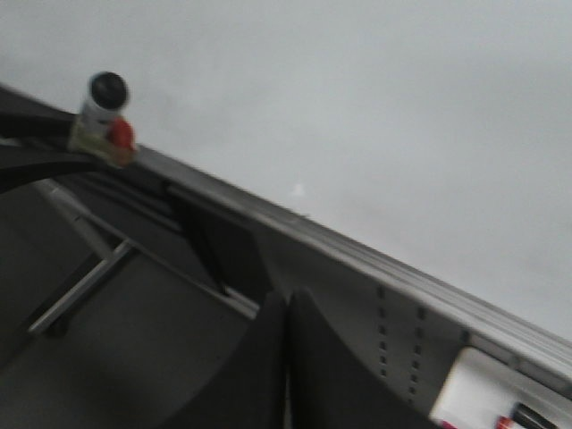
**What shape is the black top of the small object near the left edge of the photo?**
It is rounded, like a small ball or knob.

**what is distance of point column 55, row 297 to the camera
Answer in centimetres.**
approximately 128.6 cm

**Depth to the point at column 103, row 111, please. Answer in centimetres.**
approximately 19.4 cm

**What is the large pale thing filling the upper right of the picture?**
A white tabletop

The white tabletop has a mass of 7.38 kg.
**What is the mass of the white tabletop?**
7.38 kg

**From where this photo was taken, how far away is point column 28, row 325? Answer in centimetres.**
approximately 125.8 cm

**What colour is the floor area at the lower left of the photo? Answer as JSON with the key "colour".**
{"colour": "dark grey"}

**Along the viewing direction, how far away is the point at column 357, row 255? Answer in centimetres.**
approximately 29.1 cm

